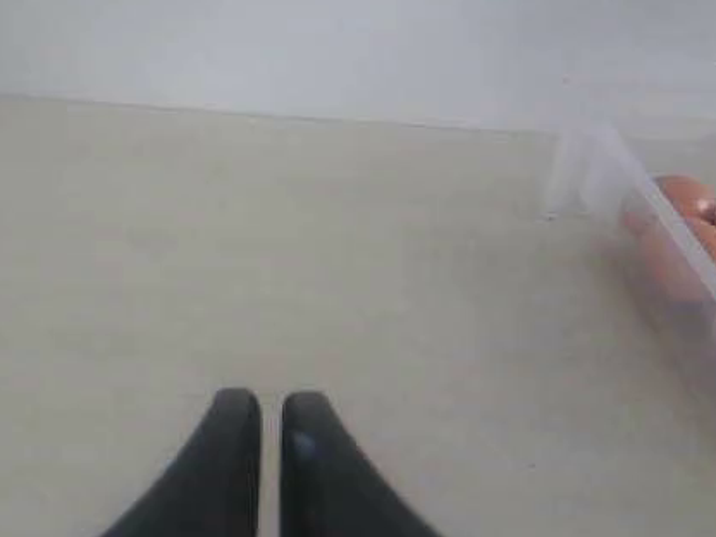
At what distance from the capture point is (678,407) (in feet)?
1.355

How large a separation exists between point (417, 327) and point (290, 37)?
295 mm

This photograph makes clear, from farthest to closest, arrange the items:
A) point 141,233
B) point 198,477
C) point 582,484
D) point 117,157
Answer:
point 117,157
point 141,233
point 582,484
point 198,477

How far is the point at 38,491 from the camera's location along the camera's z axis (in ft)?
1.102

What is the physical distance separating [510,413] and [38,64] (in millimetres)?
466

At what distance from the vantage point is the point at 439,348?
436 mm

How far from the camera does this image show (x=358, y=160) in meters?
0.620

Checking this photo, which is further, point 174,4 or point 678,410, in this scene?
point 174,4

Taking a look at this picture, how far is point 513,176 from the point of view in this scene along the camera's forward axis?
0.623 meters

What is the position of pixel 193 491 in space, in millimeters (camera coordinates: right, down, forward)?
(-17, 23, 86)

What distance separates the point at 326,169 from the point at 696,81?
0.975 ft

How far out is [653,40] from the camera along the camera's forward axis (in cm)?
65.5

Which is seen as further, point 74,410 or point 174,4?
point 174,4

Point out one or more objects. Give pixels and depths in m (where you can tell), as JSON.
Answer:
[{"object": "clear box", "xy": [598, 166]}, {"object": "bare pale bench", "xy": [83, 262], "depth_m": 0.472}]

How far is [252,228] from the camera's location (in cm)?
52.3

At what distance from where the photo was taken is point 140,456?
0.356 metres

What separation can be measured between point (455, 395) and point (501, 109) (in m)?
0.345

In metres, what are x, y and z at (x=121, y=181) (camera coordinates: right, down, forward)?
(-0.159, -0.059, 0.559)
